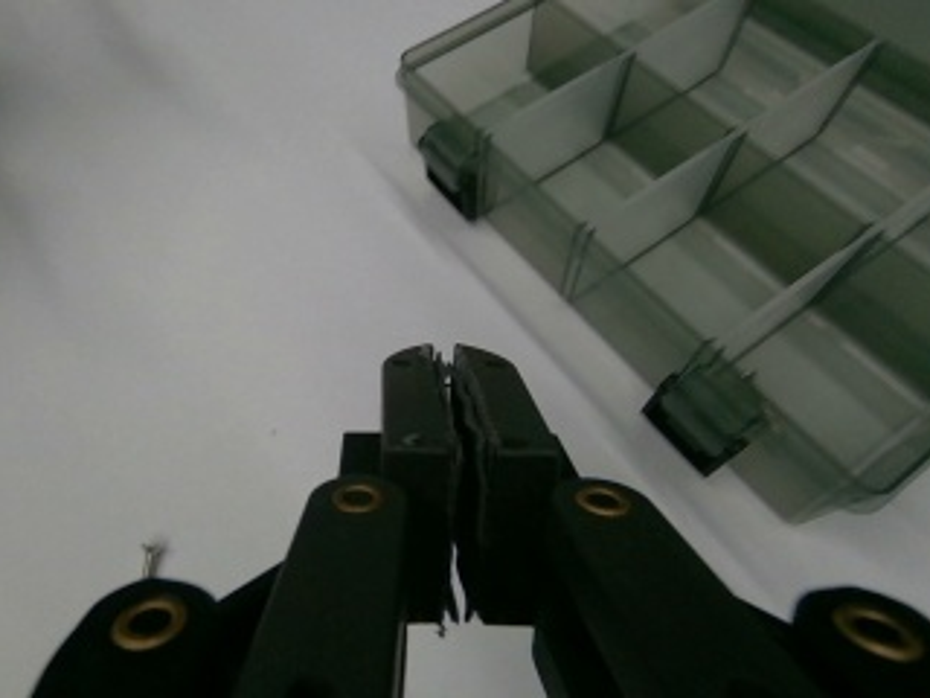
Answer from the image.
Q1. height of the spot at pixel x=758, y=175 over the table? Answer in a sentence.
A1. The spot at pixel x=758, y=175 is 31 millimetres above the table.

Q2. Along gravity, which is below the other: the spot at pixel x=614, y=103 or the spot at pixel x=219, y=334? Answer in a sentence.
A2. The one that's lower is the spot at pixel x=219, y=334.

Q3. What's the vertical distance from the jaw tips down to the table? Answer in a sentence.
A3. To bring its tips level with the table, the hand must descend 90 millimetres.

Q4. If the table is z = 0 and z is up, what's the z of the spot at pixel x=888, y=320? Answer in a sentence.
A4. Measured up from the table, the spot at pixel x=888, y=320 is at 17 millimetres.

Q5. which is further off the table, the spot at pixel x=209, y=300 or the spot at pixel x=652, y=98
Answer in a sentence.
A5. Of the spot at pixel x=209, y=300 and the spot at pixel x=652, y=98, the spot at pixel x=652, y=98 is higher.

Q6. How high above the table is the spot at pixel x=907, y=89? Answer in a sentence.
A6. Relative to the table, the height of the spot at pixel x=907, y=89 is 31 millimetres.

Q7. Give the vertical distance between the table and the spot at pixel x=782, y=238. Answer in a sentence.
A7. The spot at pixel x=782, y=238 is 16 millimetres above the table.

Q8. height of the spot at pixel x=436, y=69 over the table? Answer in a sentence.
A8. Relative to the table, the height of the spot at pixel x=436, y=69 is 32 millimetres.

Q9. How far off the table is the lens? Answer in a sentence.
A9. The camera is 193 millimetres above the table.

